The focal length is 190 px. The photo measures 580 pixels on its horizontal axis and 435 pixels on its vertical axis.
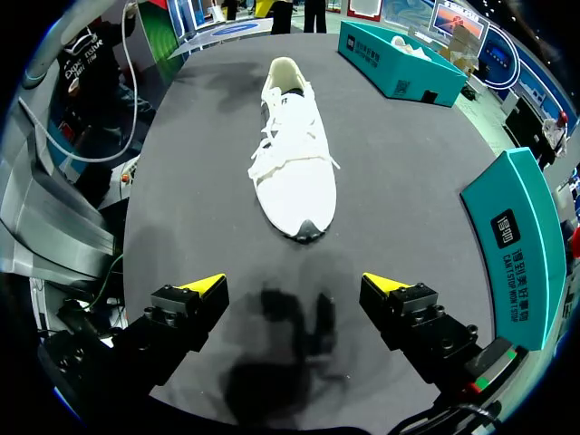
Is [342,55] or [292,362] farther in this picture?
[342,55]

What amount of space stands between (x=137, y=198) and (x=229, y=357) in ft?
1.04

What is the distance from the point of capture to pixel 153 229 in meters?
0.25

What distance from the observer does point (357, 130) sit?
334 mm

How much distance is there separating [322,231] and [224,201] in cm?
15.2

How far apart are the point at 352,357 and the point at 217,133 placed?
42.8 centimetres

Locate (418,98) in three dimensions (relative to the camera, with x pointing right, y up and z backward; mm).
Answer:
(347, 307, -388)

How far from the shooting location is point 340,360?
6.88 inches

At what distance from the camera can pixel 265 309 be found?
206 mm

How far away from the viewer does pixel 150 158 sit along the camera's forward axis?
317 millimetres

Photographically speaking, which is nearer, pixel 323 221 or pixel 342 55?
pixel 323 221

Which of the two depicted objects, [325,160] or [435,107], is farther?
[435,107]

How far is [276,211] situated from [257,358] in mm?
184

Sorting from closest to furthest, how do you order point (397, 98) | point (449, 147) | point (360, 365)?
1. point (360, 365)
2. point (449, 147)
3. point (397, 98)

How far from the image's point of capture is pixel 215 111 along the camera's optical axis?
0.37 metres

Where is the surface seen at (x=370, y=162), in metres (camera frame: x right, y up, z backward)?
(0.128, 0.077, -0.300)

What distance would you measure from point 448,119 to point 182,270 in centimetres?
71.2

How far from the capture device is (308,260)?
233mm

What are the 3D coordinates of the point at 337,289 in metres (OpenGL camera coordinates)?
(0.053, -0.099, -0.216)

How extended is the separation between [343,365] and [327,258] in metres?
0.15

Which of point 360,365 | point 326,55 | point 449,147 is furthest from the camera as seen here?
point 326,55

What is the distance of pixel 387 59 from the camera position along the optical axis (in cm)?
32.4

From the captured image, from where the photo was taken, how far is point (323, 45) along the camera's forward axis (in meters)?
0.58
